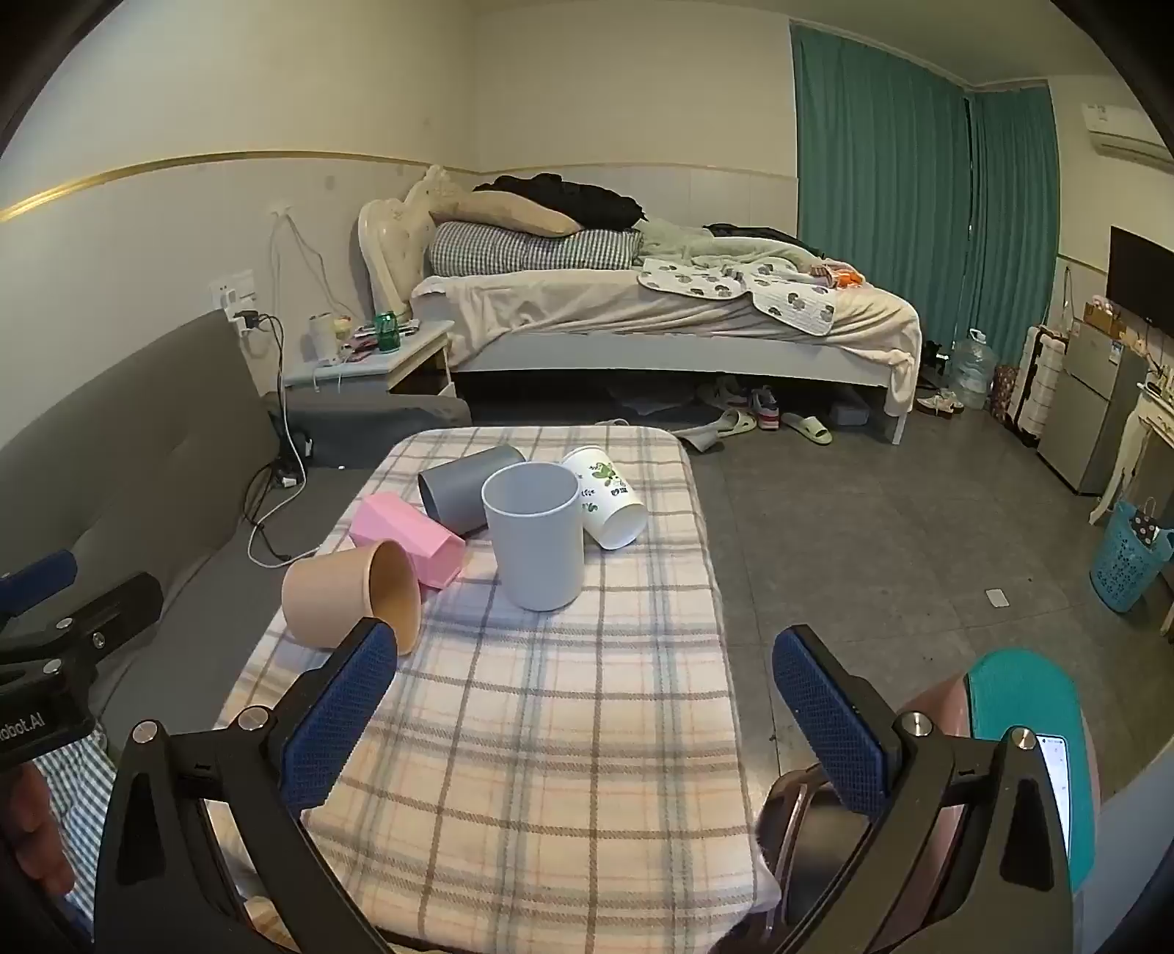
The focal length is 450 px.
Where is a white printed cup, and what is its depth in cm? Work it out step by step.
Pixel: (606, 496)
Edges: (566, 454), (632, 541)
Size in the image = sqrt((632 - 566)**2 + (541 - 454)**2) = 109 px
Real size ~ 10.2 cm
Depth = focal length * real size / size in the image = 450 * 10.2 / 109 = 42.1 cm
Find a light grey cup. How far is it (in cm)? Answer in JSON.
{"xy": [534, 534], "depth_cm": 30.8}
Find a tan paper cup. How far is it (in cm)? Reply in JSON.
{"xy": [351, 596], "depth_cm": 27.4}
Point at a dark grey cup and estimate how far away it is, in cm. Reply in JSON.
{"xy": [464, 486], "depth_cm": 41.3}
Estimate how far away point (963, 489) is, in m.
1.32
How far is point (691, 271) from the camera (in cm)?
154.0
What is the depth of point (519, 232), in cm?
157.5
